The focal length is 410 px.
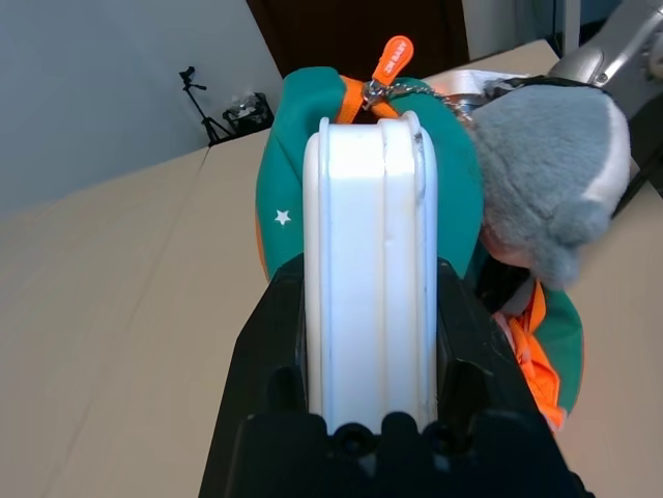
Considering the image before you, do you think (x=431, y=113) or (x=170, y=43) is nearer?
(x=431, y=113)

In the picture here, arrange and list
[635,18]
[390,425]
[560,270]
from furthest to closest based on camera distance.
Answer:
[635,18] → [560,270] → [390,425]

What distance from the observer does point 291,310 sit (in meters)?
0.093

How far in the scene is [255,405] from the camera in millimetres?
70

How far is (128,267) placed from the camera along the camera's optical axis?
0.569 metres

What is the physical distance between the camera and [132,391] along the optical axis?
1.373 ft

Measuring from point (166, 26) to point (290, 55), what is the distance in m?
0.591

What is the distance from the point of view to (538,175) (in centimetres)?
16.7

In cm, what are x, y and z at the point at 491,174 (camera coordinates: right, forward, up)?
(7.0, 18.2, 3.4)

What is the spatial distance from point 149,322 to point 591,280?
17.96 inches

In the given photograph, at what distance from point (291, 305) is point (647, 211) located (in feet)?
1.314

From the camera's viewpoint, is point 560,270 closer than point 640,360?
Yes

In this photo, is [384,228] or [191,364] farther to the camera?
[191,364]

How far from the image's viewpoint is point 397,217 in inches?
3.55

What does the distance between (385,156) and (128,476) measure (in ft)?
1.284

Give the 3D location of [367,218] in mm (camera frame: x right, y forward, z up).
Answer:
(7, 91, 7)

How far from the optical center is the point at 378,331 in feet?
0.302

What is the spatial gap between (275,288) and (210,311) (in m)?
0.384

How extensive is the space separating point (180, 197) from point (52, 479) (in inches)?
15.95

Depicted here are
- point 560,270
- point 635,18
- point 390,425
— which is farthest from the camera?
point 635,18

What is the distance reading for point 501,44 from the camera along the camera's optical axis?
1.913m

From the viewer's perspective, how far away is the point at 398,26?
1.900 metres

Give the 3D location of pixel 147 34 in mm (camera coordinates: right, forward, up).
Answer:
(-884, 1933, 1033)
